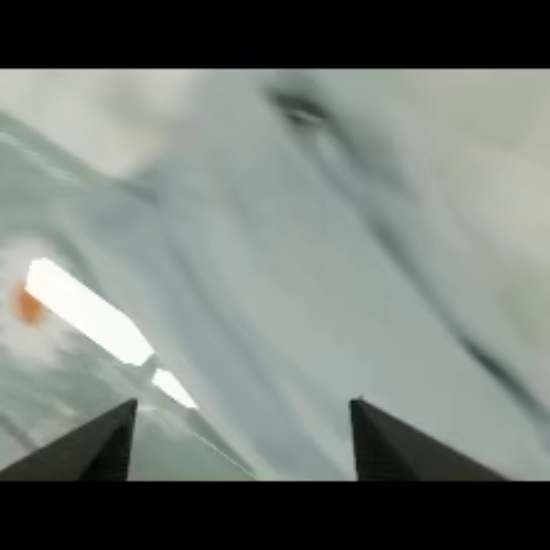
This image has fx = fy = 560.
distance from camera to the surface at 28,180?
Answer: Depth: 45.4 cm.
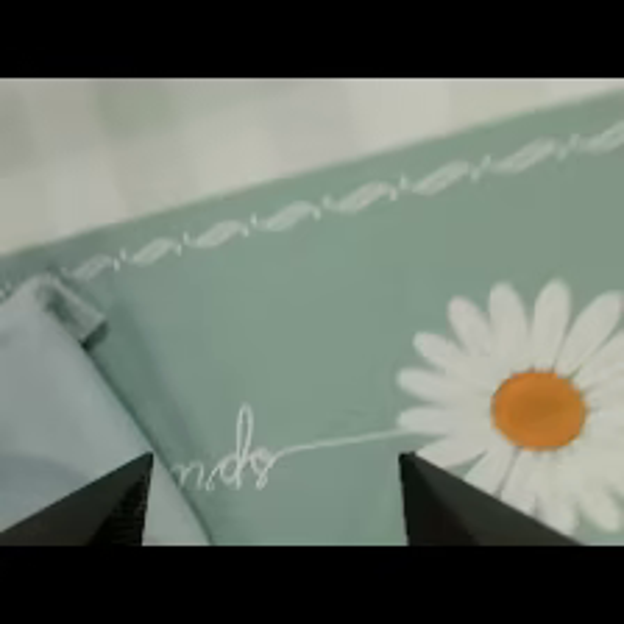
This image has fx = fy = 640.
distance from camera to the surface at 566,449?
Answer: Depth: 29.2 cm.
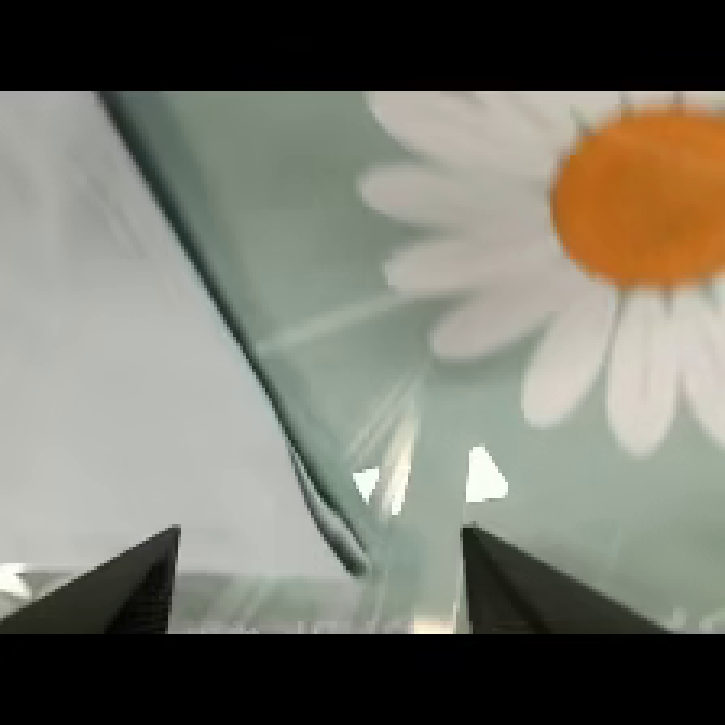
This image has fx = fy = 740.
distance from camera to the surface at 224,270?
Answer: Depth: 21.1 cm.
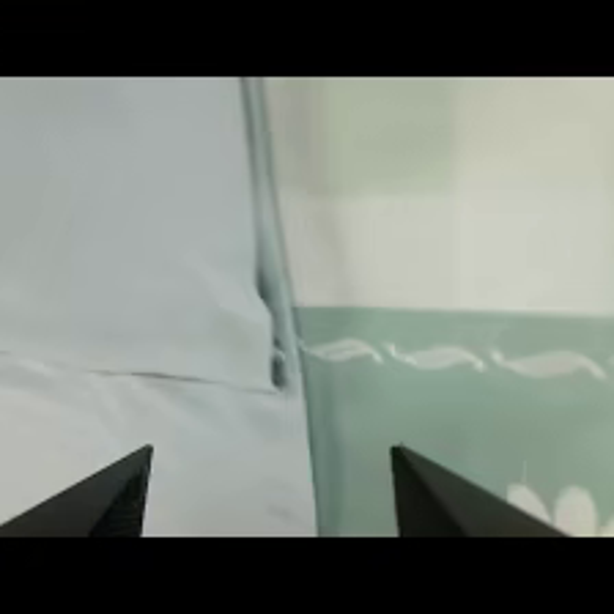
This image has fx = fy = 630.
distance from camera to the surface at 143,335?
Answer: Depth: 28.5 cm.
